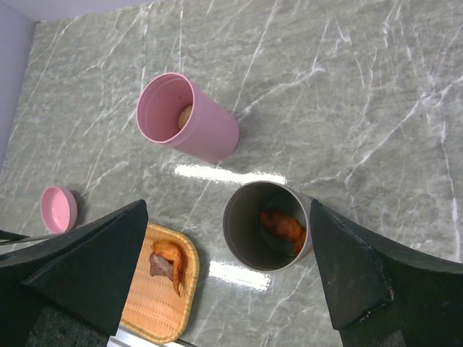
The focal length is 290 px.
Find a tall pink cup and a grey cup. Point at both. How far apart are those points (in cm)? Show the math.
Tall pink cup: pixel (207, 137), depth ≈ 44.5 cm
Grey cup: pixel (257, 249), depth ≈ 41.9 cm
Offset in the image plane ≈ 18.4 cm
Depth offset = 44.5 - 41.9 = 2.6 cm
Straight-line distance = √(offset in the image plane² + depth offset²) = √(18.4² + 2.6²) = 18.6 cm
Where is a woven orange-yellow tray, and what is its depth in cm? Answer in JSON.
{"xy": [155, 314], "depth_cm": 52.5}
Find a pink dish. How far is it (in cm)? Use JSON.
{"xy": [58, 205], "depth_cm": 67.8}
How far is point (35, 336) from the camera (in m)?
0.072
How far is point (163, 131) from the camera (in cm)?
47.9
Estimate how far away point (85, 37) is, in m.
0.754
